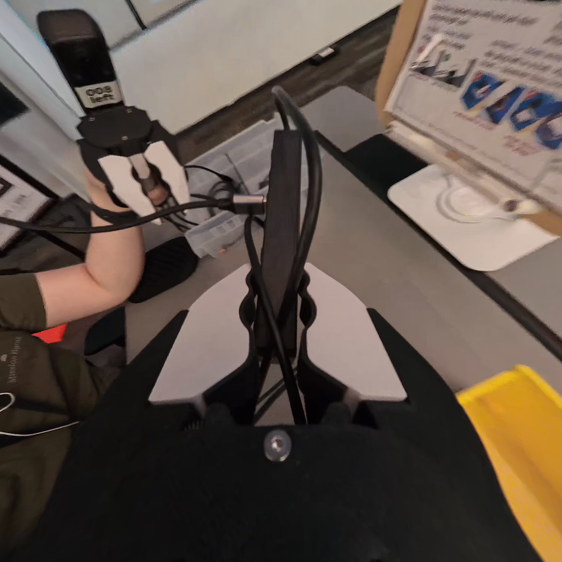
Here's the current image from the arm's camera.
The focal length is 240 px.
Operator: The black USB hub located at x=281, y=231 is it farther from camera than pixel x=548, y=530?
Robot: No.
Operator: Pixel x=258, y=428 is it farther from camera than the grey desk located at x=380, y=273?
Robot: No.
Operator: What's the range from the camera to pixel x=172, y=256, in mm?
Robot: Somewhere near 529 mm.
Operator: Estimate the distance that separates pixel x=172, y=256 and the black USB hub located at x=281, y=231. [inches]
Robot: My estimate is 18.1 in.
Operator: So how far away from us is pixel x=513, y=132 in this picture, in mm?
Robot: Close to 227 mm.
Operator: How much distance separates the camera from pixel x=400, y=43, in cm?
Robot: 30.6 cm from the camera.
